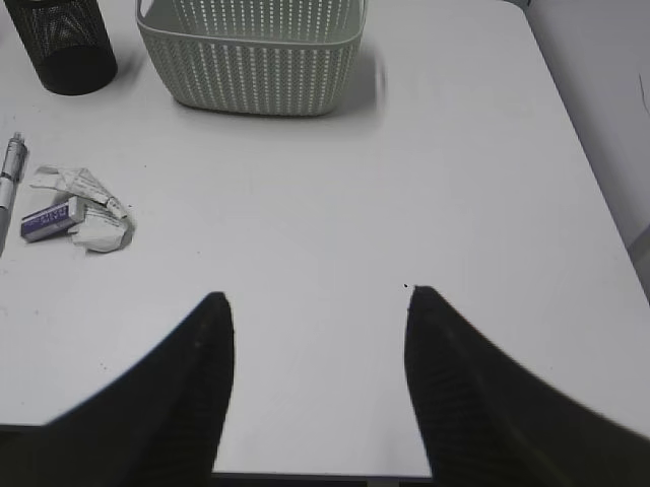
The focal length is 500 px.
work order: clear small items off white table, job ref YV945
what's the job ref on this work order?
YV945
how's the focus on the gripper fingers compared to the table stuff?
the fingers look soft and blurry, while the things on the table are sharper.
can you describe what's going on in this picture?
a gripper with two dark fingers is held over a mostly empty white tabletop. there's a grey basket and a black container along the far edge, with a few small items gathered on the left. nothing is being held between the fingers right now.
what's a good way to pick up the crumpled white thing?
pinch a raised fold gently
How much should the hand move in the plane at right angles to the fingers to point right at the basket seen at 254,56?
left by 5.2 centimeters, up by 2.8 centimeters
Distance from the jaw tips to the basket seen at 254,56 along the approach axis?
35.0 centimeters
